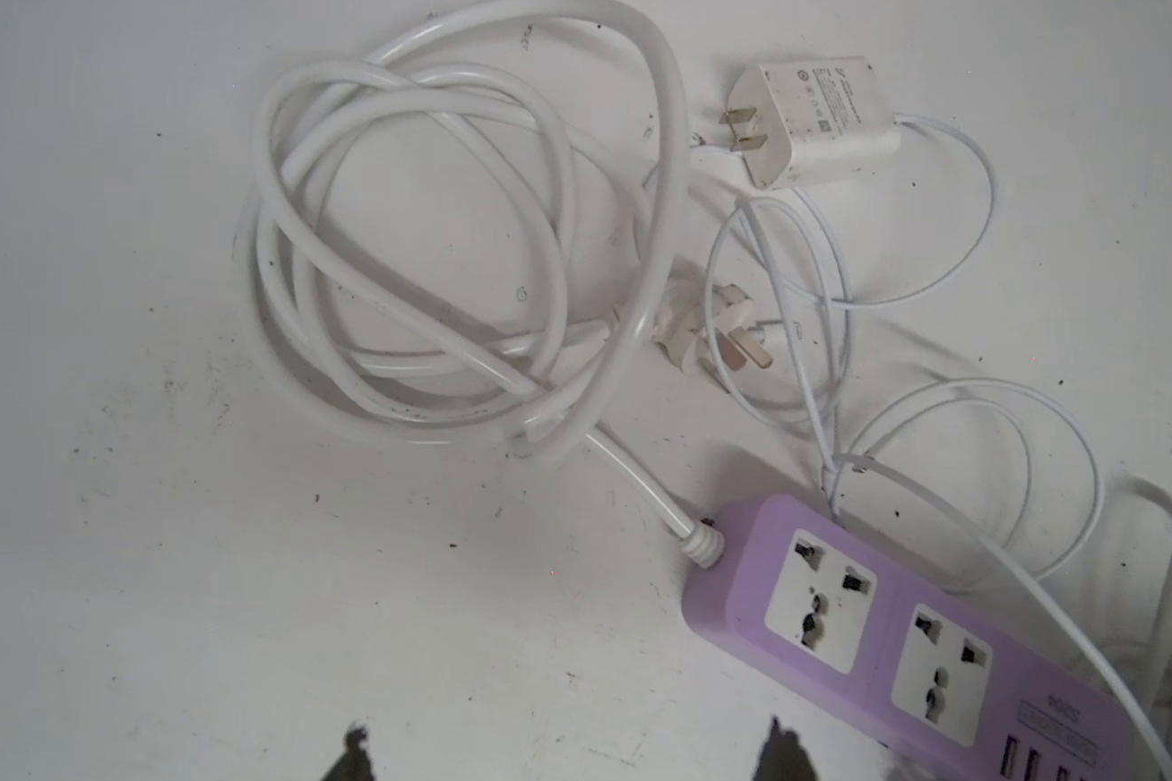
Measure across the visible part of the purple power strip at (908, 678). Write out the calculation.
Physical size ~ 5.4 cm
Edges: (874, 737), (956, 599)
Size in pixels = sqrt((956 - 874)**2 + (737 - 599)**2) = 161 px
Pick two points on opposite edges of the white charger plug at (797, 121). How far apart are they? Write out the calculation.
Physical size ~ 6.6 cm
Edges: (735, 131), (890, 107)
Size in pixels = sqrt((890 - 735)**2 + (131 - 107)**2) = 157 px
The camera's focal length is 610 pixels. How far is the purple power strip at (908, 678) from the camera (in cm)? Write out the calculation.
Depth = focal length * physical size / size in pixels = 610 * 5.4 / 161 = 20.5 cm
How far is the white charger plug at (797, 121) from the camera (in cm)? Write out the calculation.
Depth = focal length * physical size / size in pixels = 610 * 6.6 / 157 = 25.6 cm
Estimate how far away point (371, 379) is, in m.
0.213
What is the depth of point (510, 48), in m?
0.253
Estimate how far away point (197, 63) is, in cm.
22.0
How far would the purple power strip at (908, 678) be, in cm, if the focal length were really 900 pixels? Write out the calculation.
Depth = focal length * physical size / size in pixels = 900 * 5.4 / 161 = 30.2 cm
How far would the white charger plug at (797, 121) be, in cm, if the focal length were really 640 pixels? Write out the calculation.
Depth = focal length * physical size / size in pixels = 640 * 6.6 / 157 = 26.9 cm
